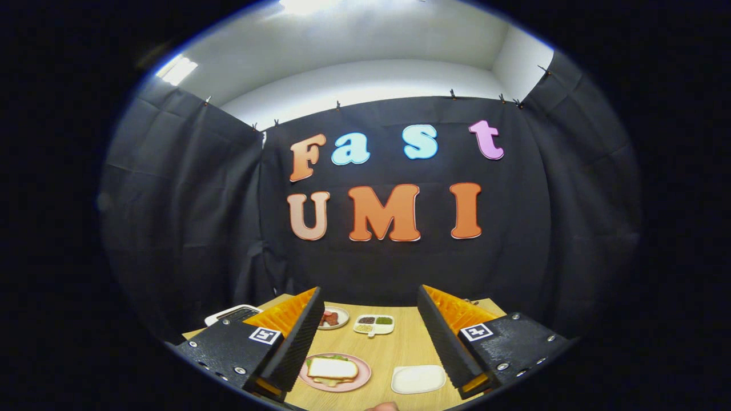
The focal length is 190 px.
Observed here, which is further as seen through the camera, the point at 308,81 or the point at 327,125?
the point at 308,81

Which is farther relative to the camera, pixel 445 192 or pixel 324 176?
pixel 324 176

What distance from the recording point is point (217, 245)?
2.838 feet

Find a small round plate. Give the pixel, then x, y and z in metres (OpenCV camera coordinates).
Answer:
(344,317), at (-0.114, 0.527, 0.694)

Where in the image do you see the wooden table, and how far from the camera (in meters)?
(400, 348), 0.462 meters

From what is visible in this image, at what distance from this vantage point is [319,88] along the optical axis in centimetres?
152.4

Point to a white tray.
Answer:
(419, 378)

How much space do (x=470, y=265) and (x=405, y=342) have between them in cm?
54.0

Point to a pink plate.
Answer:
(361,381)

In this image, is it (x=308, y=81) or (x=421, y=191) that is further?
(x=308, y=81)

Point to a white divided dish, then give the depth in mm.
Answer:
(374, 323), 633 mm

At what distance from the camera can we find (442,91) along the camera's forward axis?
1.202 m

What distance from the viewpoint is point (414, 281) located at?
0.884 metres

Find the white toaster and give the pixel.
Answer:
[233, 312]

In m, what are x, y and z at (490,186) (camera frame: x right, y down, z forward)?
(0.623, -0.152, 0.822)

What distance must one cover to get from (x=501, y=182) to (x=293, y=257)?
1.345 metres

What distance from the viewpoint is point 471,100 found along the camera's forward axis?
896 mm

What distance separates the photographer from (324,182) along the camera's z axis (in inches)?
42.96

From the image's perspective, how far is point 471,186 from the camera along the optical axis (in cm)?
84.9

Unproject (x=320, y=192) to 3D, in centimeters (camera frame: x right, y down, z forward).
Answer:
(-30.3, -14.1, 109.1)

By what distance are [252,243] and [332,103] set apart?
5.022ft

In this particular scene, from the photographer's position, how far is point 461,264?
0.826 metres

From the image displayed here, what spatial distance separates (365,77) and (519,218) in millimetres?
1915
